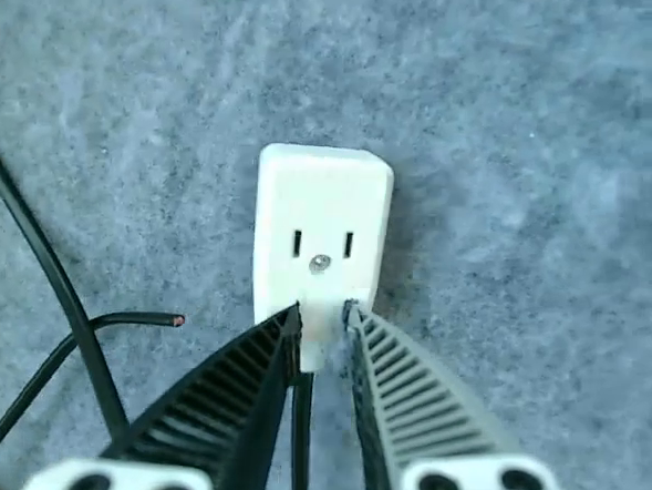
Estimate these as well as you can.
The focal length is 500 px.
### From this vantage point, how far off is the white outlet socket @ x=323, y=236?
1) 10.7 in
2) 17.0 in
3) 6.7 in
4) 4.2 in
4

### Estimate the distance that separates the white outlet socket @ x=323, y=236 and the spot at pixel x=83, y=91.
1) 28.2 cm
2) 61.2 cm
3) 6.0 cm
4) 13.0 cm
3

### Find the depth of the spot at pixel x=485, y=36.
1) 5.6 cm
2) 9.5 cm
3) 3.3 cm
2

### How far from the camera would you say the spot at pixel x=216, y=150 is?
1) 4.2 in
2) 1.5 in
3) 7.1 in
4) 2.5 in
1

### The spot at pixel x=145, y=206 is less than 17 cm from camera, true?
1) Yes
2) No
1

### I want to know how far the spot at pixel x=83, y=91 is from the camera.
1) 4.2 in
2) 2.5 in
1

